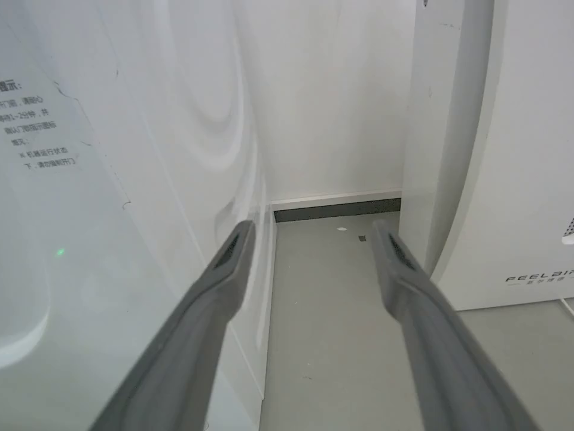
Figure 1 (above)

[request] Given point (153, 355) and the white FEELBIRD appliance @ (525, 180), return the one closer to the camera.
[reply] Point (153, 355).
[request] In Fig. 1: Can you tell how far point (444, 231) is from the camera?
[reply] 44.8 centimeters.
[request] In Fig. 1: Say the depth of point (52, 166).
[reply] 16.8 centimeters.
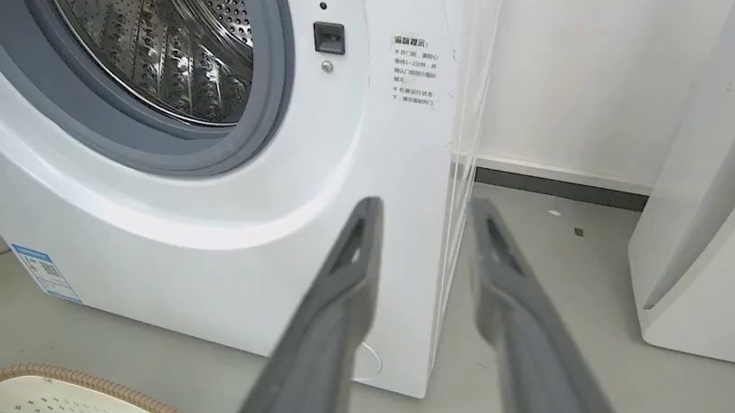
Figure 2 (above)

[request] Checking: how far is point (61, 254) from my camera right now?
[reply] 63.2 centimeters.
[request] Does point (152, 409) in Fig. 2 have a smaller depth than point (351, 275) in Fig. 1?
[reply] Yes.
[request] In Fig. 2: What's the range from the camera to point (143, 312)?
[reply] 67.1 centimeters.
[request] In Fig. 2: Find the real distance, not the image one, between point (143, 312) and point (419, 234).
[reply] 47.6 centimeters.
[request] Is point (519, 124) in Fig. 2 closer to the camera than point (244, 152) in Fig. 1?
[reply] No.
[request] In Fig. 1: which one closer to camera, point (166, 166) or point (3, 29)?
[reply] Point (3, 29).
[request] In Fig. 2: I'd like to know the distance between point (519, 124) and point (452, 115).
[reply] 59.0 centimeters.
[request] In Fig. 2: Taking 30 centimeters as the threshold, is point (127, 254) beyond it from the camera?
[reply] Yes.
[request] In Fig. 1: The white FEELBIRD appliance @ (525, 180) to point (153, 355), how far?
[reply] 42.7 centimeters.
